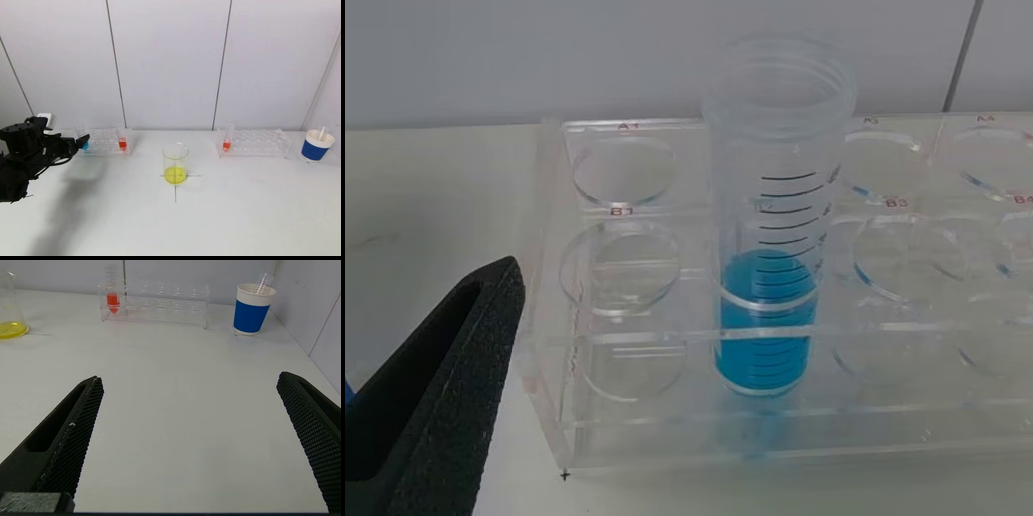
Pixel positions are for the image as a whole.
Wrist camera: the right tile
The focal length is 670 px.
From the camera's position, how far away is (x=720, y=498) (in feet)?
0.698

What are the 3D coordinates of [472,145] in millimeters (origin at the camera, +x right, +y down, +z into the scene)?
(-104, -54, 334)

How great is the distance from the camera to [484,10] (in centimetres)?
29.4

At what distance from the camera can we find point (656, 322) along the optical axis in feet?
0.722

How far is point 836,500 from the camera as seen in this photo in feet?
0.689

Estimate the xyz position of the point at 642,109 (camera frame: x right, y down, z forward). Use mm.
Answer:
(-21, -71, 330)

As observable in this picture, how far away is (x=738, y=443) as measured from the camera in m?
0.225

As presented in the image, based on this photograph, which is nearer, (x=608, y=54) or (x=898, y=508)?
(x=898, y=508)

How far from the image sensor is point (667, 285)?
0.227 metres

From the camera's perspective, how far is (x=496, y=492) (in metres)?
0.218

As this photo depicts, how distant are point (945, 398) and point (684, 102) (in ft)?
0.603

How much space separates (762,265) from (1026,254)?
14.4 centimetres

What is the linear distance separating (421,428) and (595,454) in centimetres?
15.1

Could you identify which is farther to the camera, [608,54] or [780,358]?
[608,54]

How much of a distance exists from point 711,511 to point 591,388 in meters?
0.059

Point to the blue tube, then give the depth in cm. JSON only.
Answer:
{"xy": [768, 271], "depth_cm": 15.9}

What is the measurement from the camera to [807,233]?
0.495ft

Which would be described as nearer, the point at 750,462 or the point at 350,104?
the point at 750,462
